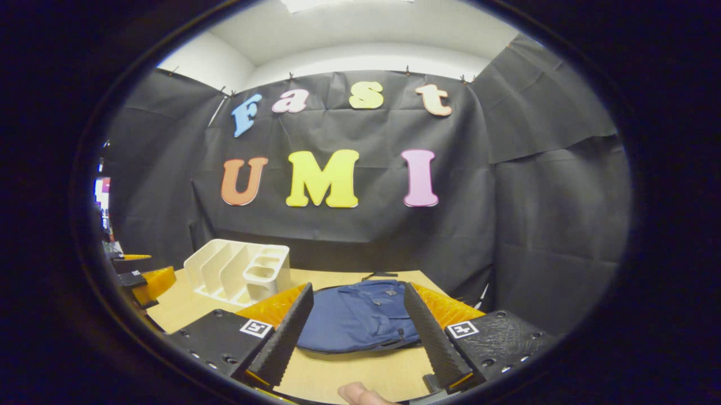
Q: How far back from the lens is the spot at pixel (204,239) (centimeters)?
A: 85.8
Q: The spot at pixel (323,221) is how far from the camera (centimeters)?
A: 84.0
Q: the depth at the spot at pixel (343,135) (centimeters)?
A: 84.4
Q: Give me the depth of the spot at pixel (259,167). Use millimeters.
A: 861
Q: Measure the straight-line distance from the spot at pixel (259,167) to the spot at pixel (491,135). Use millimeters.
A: 1244
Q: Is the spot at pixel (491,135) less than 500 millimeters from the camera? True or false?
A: false
